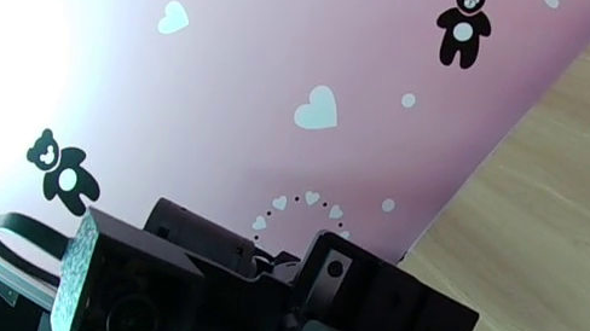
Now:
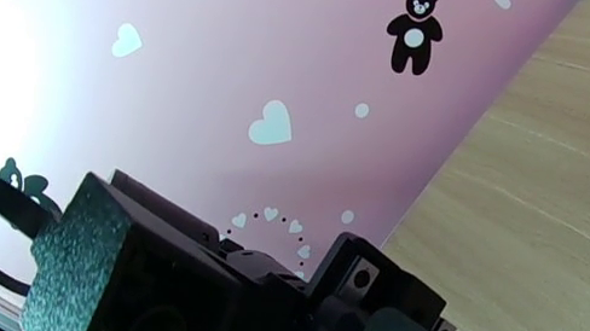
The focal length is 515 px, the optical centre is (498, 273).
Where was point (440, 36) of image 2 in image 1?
[489, 32]
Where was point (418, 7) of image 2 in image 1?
[469, 2]
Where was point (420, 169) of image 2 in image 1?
[462, 162]
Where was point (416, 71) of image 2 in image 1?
[463, 65]
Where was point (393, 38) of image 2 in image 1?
[442, 30]
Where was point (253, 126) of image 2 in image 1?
[298, 110]
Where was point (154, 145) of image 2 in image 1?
[197, 124]
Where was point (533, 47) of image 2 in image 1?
[579, 48]
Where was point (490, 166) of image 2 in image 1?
[534, 163]
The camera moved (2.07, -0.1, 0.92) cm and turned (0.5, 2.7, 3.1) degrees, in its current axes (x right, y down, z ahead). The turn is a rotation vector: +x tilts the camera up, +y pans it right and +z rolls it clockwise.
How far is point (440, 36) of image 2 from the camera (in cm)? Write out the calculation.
Same point in image 1: (489, 32)
Lens distortion: too large to triangulate
Estimated depth ~ 74.0 cm
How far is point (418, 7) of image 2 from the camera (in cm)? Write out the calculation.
Same point in image 1: (469, 2)
Lens distortion: too large to triangulate
Estimated depth ~ 69.5 cm
